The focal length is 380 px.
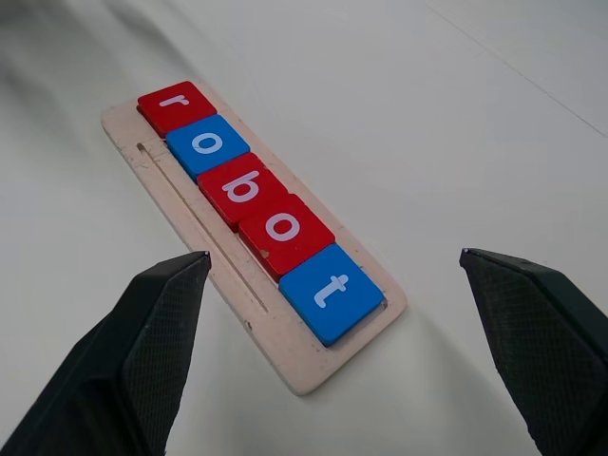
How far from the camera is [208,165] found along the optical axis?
6.52 inches

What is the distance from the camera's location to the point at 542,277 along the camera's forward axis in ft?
0.24

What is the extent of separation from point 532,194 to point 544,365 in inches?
6.17

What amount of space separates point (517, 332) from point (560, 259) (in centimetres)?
12.2

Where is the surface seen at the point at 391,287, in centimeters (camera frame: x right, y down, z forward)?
(3.7, 2.3, 14.9)

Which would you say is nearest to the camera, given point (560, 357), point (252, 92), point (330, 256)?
point (560, 357)

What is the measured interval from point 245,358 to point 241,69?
167 mm

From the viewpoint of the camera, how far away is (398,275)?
0.16m

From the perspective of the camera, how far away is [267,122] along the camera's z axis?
0.20 metres

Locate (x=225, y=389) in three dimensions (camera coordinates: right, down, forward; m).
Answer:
(-0.025, 0.055, 0.129)

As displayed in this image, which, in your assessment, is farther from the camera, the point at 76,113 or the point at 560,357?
the point at 76,113

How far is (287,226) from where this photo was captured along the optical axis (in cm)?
15.2

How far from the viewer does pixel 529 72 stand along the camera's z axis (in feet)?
0.85

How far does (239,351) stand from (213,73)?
0.16 m

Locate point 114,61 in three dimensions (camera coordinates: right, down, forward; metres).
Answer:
(-0.105, -0.096, 0.211)

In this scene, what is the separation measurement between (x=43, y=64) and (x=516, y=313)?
248mm

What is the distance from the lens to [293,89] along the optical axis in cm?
21.9

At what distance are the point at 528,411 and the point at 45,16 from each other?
29.7cm

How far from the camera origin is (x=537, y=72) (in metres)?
0.26

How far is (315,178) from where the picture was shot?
18.6 centimetres

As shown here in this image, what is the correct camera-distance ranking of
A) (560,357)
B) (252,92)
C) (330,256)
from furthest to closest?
(252,92)
(330,256)
(560,357)

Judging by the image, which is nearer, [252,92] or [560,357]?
[560,357]
